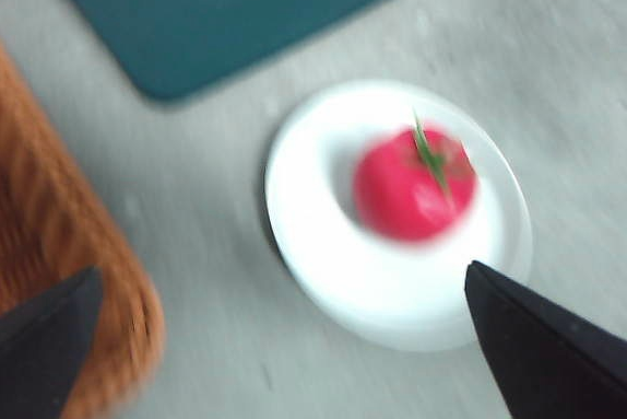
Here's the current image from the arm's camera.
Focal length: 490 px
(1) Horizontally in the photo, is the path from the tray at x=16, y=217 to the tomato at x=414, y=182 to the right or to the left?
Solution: Right
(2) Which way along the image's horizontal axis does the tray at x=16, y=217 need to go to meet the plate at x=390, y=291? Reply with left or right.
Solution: Right
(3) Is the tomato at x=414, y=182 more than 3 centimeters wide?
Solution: Yes
